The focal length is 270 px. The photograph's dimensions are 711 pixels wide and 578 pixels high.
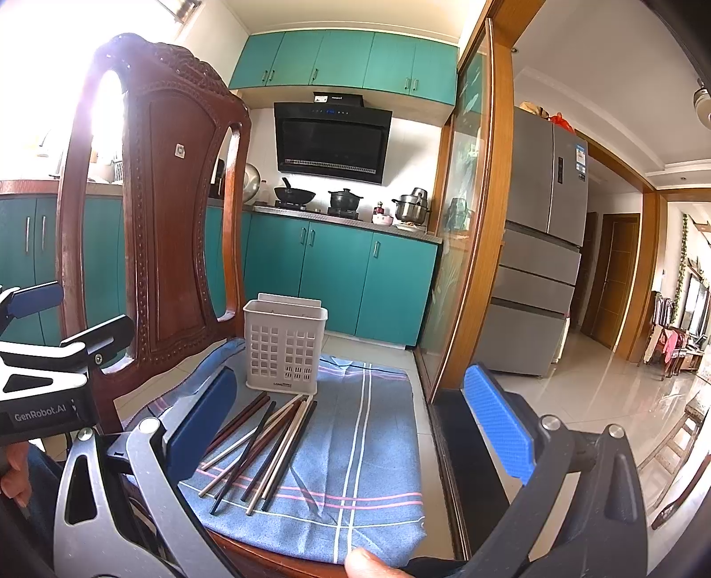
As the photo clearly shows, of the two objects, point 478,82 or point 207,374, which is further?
point 478,82

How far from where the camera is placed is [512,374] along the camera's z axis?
163.5cm

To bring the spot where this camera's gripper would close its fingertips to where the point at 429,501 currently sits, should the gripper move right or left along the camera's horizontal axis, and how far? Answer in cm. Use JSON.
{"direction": "right", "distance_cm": 24.7}

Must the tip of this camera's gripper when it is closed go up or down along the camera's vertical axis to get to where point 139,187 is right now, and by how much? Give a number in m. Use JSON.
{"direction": "up", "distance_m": 0.181}

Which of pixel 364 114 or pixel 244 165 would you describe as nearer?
pixel 244 165

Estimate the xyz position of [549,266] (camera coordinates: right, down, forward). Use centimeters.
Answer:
(130.7, -16.2, 146.4)

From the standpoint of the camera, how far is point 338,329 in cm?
178.8

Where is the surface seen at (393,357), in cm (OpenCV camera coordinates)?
(26.4, 41.2, 166.5)

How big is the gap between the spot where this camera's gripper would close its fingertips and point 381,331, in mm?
1671

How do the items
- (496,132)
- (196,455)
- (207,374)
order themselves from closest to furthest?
(196,455) < (207,374) < (496,132)

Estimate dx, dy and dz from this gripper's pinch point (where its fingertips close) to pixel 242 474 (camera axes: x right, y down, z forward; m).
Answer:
(-0.136, 0.189, 0.135)

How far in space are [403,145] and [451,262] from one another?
124.7cm

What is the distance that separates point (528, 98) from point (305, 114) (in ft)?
6.353

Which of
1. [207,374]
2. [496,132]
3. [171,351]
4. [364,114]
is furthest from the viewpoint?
[364,114]

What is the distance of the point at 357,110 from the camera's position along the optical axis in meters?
1.618

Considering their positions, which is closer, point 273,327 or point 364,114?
point 273,327

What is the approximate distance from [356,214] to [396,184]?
19.21 inches

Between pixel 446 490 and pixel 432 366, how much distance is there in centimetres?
70.0

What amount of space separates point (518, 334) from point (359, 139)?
1.748 metres

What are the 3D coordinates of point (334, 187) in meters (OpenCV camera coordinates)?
(-0.128, -0.811, 2.037)

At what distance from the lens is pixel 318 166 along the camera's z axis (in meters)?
1.959

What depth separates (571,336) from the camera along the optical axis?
2.864 m

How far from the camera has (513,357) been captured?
158.4 centimetres

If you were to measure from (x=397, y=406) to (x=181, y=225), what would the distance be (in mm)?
485

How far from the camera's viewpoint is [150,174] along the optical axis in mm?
291

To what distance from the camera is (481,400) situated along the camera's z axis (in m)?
0.097

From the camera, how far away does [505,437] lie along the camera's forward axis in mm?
76
